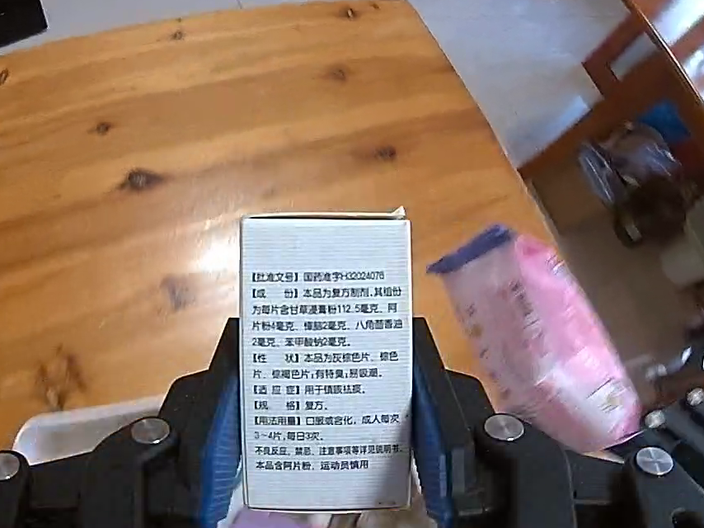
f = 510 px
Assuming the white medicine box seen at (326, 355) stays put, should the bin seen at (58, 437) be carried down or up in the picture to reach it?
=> up
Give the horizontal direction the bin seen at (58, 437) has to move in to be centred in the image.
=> right
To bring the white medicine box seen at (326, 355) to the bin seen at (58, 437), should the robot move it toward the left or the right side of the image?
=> left
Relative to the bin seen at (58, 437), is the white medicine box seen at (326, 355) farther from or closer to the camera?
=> closer
